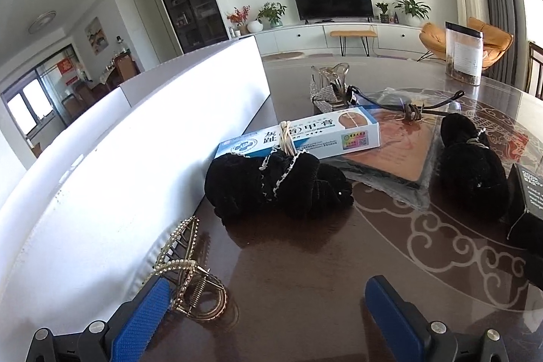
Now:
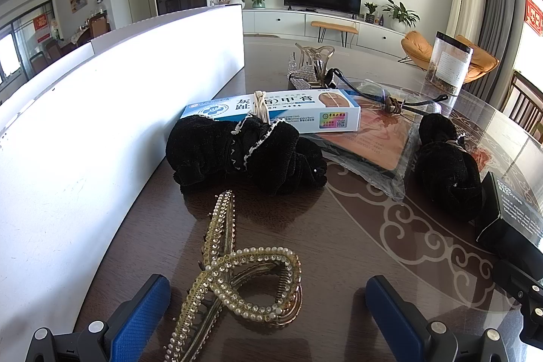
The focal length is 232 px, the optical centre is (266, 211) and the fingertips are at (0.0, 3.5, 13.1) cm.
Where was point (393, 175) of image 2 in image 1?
[417, 186]
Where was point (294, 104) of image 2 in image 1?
[316, 131]
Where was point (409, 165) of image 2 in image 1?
[434, 171]
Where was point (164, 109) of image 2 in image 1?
[201, 148]
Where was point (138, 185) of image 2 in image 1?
[184, 219]
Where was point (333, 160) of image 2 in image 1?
[358, 180]
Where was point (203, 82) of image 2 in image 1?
[232, 117]
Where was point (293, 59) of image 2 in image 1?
[313, 82]
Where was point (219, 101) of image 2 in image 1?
[249, 135]
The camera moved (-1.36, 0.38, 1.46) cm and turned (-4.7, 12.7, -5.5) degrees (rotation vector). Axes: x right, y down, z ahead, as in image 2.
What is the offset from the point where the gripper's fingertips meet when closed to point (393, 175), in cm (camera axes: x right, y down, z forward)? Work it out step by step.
Match in image 1: (417, 186)
Lens distortion: too large to triangulate
Estimated depth ≈ 15.2 cm
Right of the camera ≈ 9.4 cm
Down from the camera ≈ -2.6 cm
From the fingertips = (right, down, depth) - fingertips = (9.4, -2.6, 15.2) - (0.0, 3.5, 13.1) = (9.4, -6.1, 2.1) cm
Between the fingers? no
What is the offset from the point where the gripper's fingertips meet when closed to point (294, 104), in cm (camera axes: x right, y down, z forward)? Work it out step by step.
Match in image 1: (316, 131)
Lens distortion: small
With the camera's turn undone = (316, 131) rotated by (4.7, -12.7, 5.5) degrees = (273, 114)
Parallax in x = 273 - 294 = -21 px
Pixels from centre = 273 - 266 = 7 px
Depth = (focal length × move right - pixels from centre × move ahead) / parallax = (232 × (-1.36) - 7 × 1.46) / (-21) = (-315.52 - 10.22) / (-21) = -325.74 / (-21) = 15.5 cm
Right of the camera ≈ 2.1 cm
Down from the camera ≈ -7.7 cm
From the fingertips = (right, down, depth) - fingertips = (2.1, -7.7, 15.5) - (0.0, 3.5, 13.1) = (2.1, -11.2, 2.4) cm
Between the fingers? no
